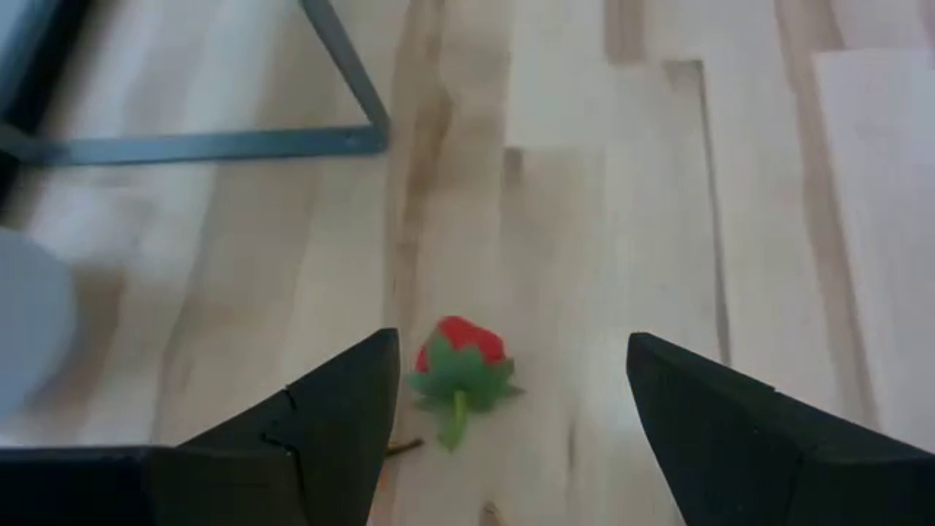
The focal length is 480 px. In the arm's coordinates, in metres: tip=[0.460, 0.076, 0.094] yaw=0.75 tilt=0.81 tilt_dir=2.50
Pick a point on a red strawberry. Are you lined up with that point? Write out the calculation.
Red strawberry: at (465, 335)
Going straight down, the gripper lands at: (538, 403)
Offset right in the image ≈ -0.021 m
Offset up in the image ≈ 0.018 m
Image right, in the arm's axes = (cos(yaw), sin(yaw)) = (cos(0.75), sin(0.75)) = (0.732, 0.682)
Image up, in the arm's axes = (-sin(yaw), cos(yaw)) = (-0.682, 0.732)
Move = offset right · image right + offset up · image up = -0.021 · (0.732, 0.682) + 0.018 · (-0.682, 0.732) = (-0.028, -0.001) m
Goal = tip + move = (0.460, 0.076) + (-0.028, -0.001) = (0.432, 0.075) m
Length of the move = √((-0.028)² + (-0.001)²) = 0.028 m
Lined up (within 0.02 m)? 0.028 ≥ 0.02, so no
